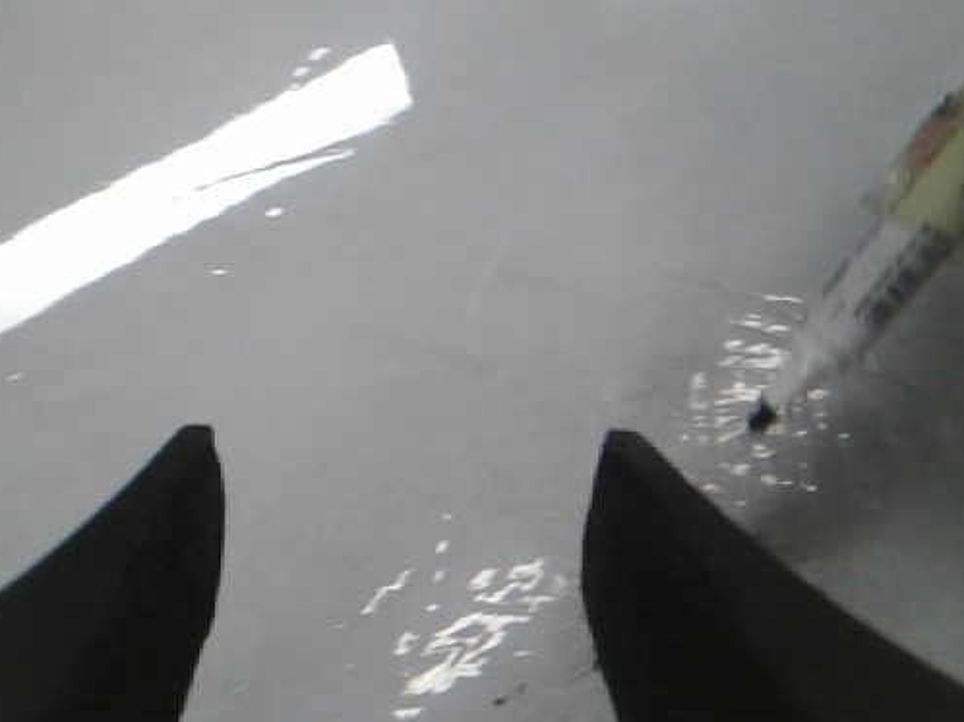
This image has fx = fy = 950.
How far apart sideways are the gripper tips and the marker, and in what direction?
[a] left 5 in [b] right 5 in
[b] right 5 in
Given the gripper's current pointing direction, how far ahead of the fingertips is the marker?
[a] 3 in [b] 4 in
[b] 4 in
